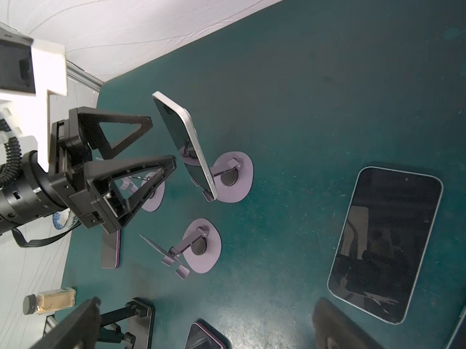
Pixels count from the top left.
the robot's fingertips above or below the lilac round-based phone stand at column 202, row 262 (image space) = below
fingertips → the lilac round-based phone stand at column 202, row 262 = 29.3 cm
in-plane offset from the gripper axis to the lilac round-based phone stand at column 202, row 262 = 0.2 cm left and 18.9 cm down
